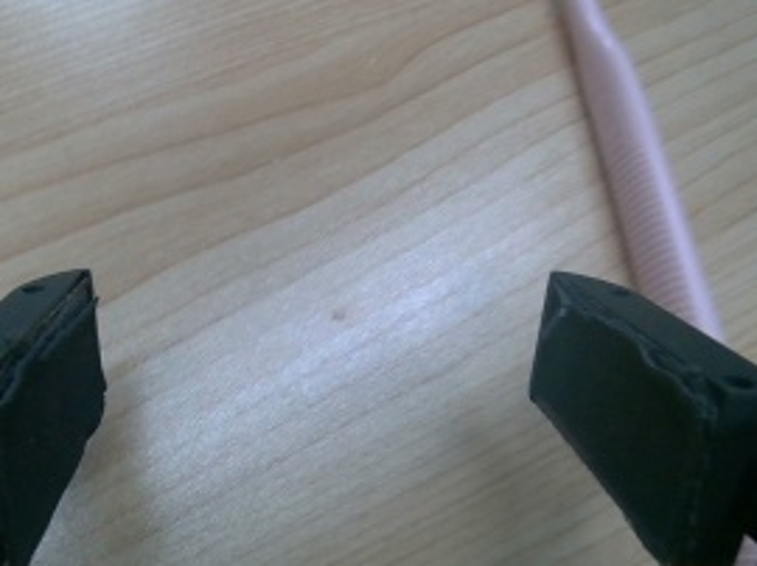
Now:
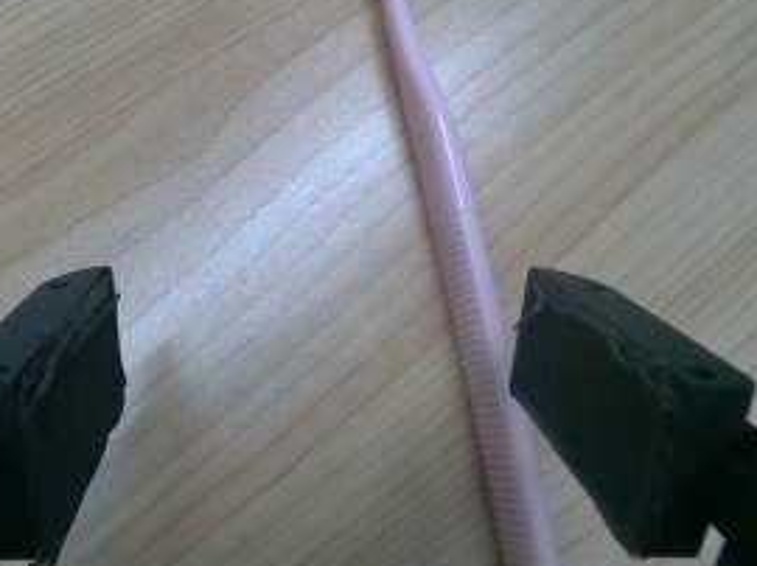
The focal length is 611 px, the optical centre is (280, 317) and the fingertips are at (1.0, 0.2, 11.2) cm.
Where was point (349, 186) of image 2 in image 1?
[523, 128]
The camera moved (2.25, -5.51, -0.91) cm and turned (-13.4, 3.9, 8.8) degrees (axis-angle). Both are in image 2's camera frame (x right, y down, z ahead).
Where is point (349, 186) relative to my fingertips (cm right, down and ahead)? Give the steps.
In image 1: (523, 128)
Lens distortion: small
Without the rotation = (523, 128) rotated by (13.4, -3.9, -8.8) degrees = (455, -73)
Parallax in y = -73 - 186 = -259 px
Pixels from centre = -73 - 317 = -390 px
Depth = (focal length * move down - pixels from centre * move ahead) / parallax = (611 * (-5.51) - (-390) * (-0.91)) / (-259) = (-3366.61 - 354.9) / (-259) = -3721.51 / (-259) = 14.4 cm
Right of the camera = (x - centre x) * depth / focal length = (349 - 280) * 14.4 / 611 = 1.6 cm
Down from the camera = (y - centre y) * depth / focal length = (186 - 317) * 14.4 / 611 = -3.1 cm
Offset = (right, down, depth) - fingertips = (1.6, -3.1, 14.4) - (1.0, 0.2, 11.2) = (0.6, -3.3, 3.2) cm
If I closed now, would that point be between the fingertips? no
